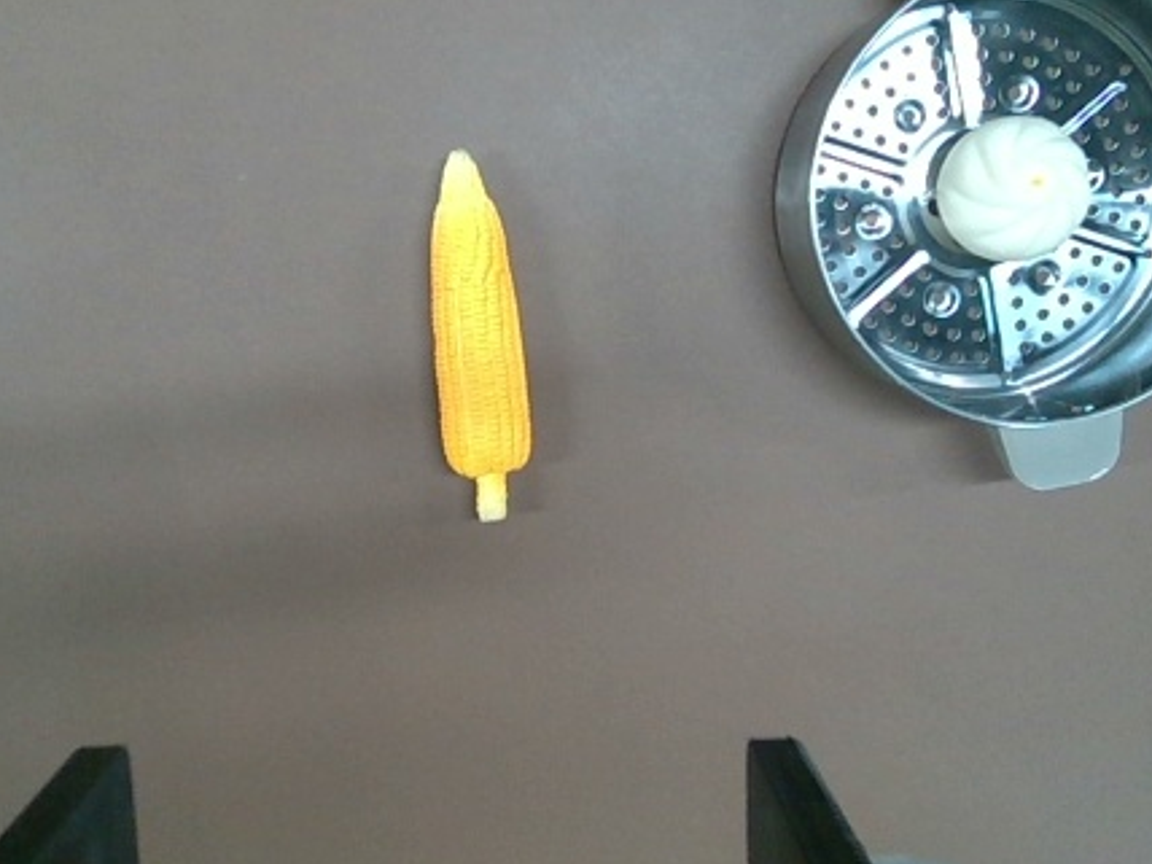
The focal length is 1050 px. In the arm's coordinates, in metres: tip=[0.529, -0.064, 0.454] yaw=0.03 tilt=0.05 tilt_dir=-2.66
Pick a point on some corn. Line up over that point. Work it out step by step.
Corn: at (483, 353)
Going straight down, the gripper lands at: (517, 383)
Gap right in the picture: about -0.018 m
Gap up in the picture: about 0.018 m
Picture right, in the arm's axes = (cos(yaw), sin(yaw)) = (cos(0.03), sin(0.03)) = (1.000, 0.030)
Picture up, in the arm's axes = (-sin(yaw), cos(yaw)) = (-0.030, 1.000)
Move = gap right * picture right + gap up * picture up = -0.018 * (1.000, 0.030) + 0.018 * (-0.030, 1.000) = (-0.019, 0.017) m
New position = tip + move = (0.529, -0.064) + (-0.019, 0.017) = (0.510, -0.047) m
Length of the move = sqrt((-0.019)^2 + 0.017^2) = 0.025 m
Already lined up (within 0.02 m)? 0.025 >= 0.02, so no
